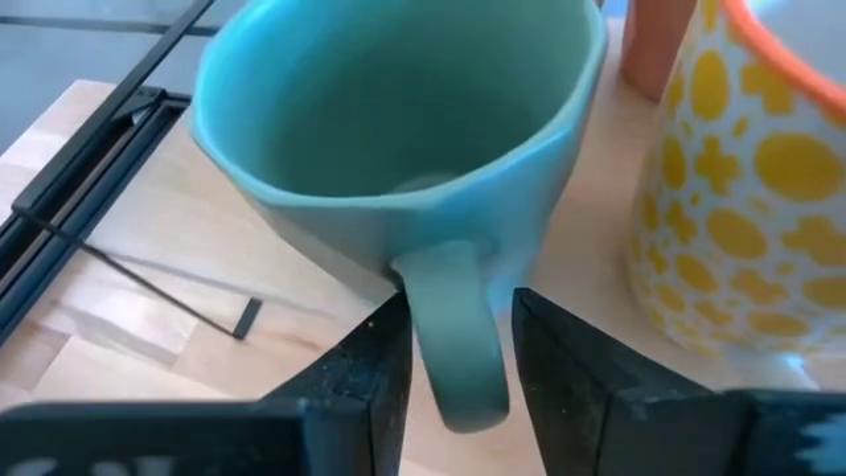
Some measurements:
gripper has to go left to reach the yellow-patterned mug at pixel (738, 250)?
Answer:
nope
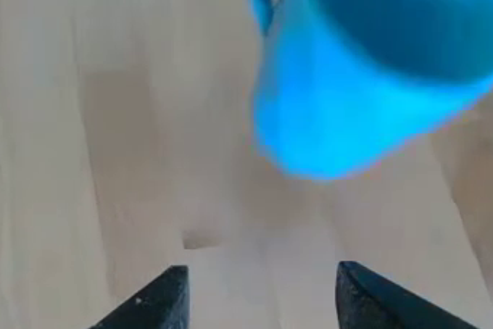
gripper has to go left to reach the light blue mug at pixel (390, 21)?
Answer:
nope
